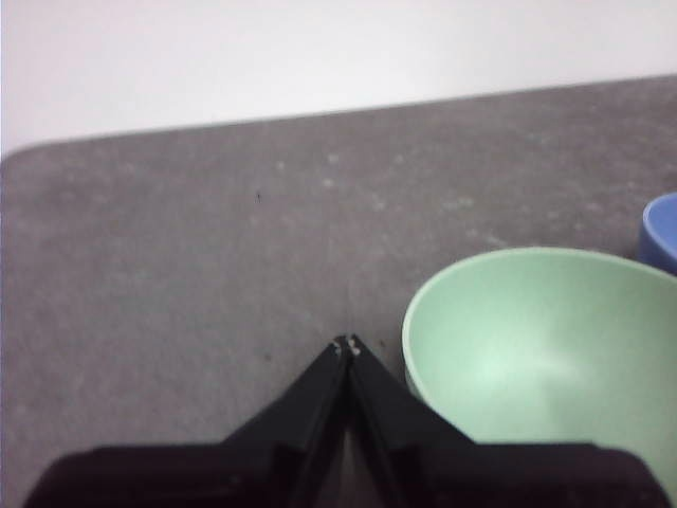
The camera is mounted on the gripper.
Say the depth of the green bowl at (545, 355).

0.273 m

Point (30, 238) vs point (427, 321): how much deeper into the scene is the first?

0.229 m

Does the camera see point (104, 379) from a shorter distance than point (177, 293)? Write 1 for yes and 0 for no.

1

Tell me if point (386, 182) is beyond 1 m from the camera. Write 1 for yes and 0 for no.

0

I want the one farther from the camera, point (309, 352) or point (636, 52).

point (636, 52)

